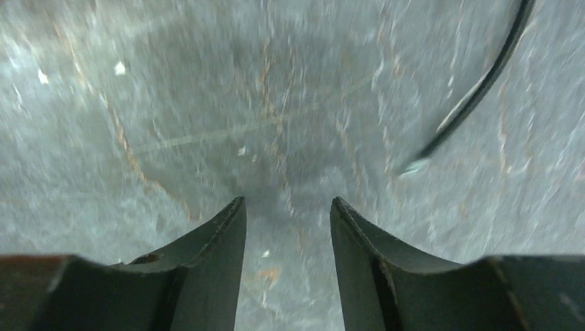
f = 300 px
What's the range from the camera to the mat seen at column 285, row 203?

Somewhere near 16.3 cm.

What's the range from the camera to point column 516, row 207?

Somewhere near 24.1 cm.

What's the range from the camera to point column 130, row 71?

Somewhere near 10.6 cm.

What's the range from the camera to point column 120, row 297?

Somewhere near 4.4 cm.

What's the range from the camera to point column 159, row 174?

Somewhere near 13.1 cm.

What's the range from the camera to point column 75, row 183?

Somewhere near 12.1 cm.

